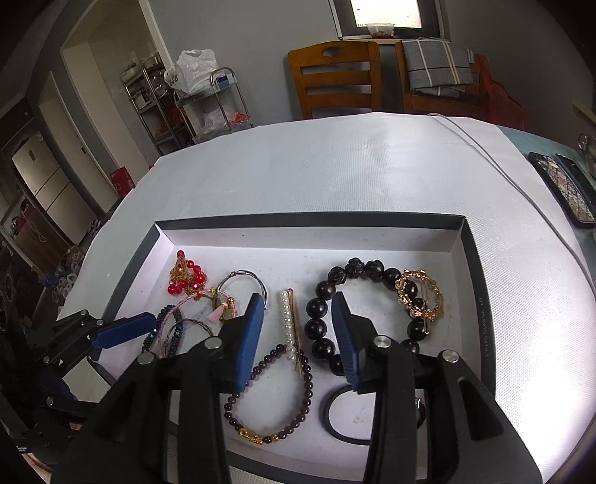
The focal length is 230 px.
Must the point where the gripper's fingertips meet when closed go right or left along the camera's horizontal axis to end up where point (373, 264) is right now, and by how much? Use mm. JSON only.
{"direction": "right", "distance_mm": 55}

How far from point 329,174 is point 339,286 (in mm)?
151

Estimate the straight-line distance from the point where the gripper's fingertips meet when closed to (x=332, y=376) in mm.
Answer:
52

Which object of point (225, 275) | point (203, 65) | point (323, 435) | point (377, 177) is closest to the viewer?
point (323, 435)

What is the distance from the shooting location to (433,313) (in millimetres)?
122

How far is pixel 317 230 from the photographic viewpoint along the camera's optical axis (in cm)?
17.8

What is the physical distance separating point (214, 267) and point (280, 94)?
1.114 metres

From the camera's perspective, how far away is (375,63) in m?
0.679

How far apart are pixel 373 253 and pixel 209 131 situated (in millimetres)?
1046

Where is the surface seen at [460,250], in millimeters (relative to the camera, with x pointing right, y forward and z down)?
(122, 138, 4)

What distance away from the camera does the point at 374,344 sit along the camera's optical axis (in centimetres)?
7.4

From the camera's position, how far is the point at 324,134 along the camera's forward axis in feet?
1.114

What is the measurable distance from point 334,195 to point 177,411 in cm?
25.2

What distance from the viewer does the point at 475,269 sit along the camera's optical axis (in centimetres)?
11.1

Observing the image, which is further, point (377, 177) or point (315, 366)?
point (377, 177)

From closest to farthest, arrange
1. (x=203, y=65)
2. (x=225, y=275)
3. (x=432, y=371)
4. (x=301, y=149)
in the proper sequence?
(x=432, y=371)
(x=225, y=275)
(x=301, y=149)
(x=203, y=65)

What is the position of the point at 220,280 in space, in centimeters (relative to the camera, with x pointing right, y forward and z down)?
(-6.7, 19.7, 3.3)

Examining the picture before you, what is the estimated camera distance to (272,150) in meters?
0.344

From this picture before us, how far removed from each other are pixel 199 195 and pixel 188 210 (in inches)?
1.22

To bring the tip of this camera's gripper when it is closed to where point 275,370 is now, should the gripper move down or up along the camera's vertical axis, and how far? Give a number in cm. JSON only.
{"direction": "down", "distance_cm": 4.8}

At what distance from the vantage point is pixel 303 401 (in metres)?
0.117

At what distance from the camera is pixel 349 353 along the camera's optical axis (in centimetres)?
7.7

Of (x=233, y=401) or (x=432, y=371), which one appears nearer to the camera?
(x=432, y=371)

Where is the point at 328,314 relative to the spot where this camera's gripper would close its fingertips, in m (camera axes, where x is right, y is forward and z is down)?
(0.023, 0.027, 0.013)

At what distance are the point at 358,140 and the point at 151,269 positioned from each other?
0.323 m

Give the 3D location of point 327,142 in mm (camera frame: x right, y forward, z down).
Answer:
(48, 319, -153)
